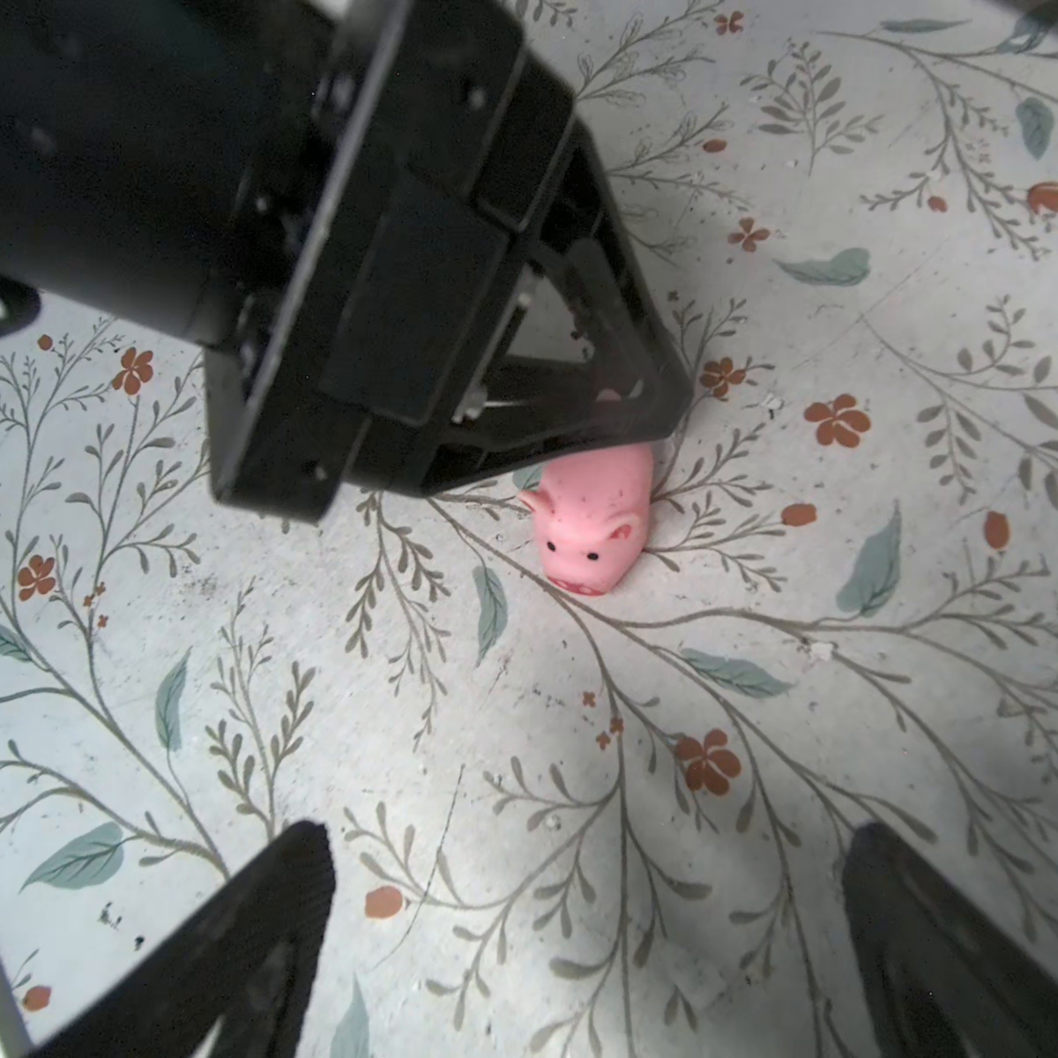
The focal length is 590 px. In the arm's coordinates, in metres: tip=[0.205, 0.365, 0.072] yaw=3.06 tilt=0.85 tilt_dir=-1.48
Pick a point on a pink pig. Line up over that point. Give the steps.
Pink pig: at (593, 519)
Spot straight below the gripper: (627, 818)
Offset right in the picture ≈ -0.003 m
Offset up in the picture ≈ 0.066 m
Picture right, in the arm's axes = (cos(yaw), sin(yaw)) = (cos(3.06), sin(3.06)) = (-0.997, 0.082)
Picture up, in the arm's axes = (-sin(yaw), cos(yaw)) = (-0.082, -0.997)
Move = offset right * picture right + offset up * picture up = -0.003 * (-0.997, 0.082) + 0.066 * (-0.082, -0.997) = (-0.002, -0.066) m
New position = tip + move = (0.205, 0.365) + (-0.002, -0.066) = (0.203, 0.299) m
Distance to move = sqrt((-0.002)^2 + (-0.066)^2) = 0.066 m
Lined up to begin with (within 0.02 m)? 0.066 >= 0.02, so no
